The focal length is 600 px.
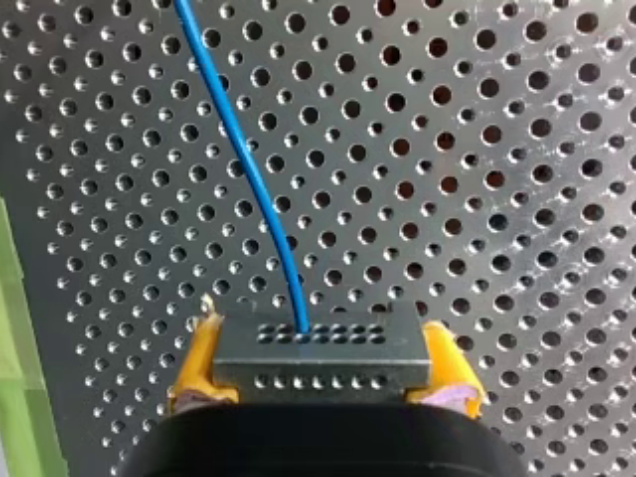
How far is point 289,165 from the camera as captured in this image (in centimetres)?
28.9

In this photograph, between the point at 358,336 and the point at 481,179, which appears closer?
the point at 358,336

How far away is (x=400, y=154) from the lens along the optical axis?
0.287 metres

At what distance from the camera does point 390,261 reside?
29.3cm

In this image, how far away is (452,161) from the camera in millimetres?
275

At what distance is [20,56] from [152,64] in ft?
0.226

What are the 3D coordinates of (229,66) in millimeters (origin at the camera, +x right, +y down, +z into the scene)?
(-41, -80, 281)

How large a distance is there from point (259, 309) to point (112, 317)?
0.085 meters

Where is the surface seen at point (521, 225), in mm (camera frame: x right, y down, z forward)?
(94, -6, 277)

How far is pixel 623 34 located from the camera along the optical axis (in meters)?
0.249

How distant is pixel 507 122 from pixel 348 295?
0.111 m

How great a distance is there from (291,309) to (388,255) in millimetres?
58

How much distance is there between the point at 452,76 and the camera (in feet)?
0.869

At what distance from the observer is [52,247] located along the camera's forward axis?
0.327 m

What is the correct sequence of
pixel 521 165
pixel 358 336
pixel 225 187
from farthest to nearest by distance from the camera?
1. pixel 225 187
2. pixel 521 165
3. pixel 358 336

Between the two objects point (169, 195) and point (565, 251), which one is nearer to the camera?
point (565, 251)

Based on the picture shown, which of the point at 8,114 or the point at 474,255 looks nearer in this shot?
the point at 474,255

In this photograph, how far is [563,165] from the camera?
0.267 m

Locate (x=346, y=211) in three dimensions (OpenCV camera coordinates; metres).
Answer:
(0.014, -0.013, 0.290)

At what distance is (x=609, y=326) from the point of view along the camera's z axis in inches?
11.15

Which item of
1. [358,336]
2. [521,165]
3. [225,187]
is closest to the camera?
[358,336]

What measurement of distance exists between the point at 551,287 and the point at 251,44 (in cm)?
17.9

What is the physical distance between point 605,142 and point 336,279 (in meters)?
0.137
